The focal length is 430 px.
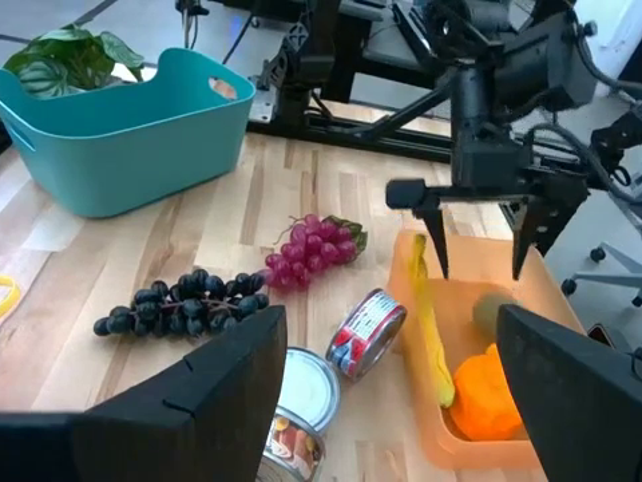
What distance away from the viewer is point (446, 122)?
891 millimetres

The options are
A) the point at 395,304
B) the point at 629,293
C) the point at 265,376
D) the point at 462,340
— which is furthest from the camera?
the point at 629,293

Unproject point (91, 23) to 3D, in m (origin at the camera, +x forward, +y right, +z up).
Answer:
(3.301, -1.672, 1.593)

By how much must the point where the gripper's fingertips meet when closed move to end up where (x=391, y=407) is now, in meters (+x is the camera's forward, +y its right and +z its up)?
(0.298, 0.048, -0.138)

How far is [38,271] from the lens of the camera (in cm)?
46.0

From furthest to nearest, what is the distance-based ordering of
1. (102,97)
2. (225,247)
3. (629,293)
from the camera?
(629,293), (102,97), (225,247)

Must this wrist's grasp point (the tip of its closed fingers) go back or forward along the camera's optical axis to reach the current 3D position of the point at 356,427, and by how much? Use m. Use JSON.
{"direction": "forward", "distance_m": 0.278}

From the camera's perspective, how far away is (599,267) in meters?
2.101

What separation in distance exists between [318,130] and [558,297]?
47.0 cm

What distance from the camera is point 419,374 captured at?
1.333ft

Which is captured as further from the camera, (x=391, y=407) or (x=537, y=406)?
(x=391, y=407)

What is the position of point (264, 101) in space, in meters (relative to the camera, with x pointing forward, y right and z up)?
(0.764, -0.097, 0.243)

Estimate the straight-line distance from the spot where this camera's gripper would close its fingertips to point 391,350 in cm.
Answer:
36.3

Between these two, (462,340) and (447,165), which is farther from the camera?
(447,165)

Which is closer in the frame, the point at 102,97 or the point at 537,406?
the point at 537,406

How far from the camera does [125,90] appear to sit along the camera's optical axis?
62.7 cm

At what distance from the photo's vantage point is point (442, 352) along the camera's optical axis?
403 mm

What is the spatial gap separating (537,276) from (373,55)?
693 mm

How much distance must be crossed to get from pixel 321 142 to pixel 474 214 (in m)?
0.288

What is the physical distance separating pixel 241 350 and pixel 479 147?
339 millimetres

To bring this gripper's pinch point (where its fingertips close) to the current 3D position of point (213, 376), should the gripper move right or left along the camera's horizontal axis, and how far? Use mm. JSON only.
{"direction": "left", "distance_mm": 36}

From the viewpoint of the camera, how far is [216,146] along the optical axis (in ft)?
1.904

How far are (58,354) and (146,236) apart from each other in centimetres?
16.6

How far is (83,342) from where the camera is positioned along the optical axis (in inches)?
16.10

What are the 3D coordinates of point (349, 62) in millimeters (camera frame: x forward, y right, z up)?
(998, 68, 412)

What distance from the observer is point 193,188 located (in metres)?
0.605

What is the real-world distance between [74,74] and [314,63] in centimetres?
33.1
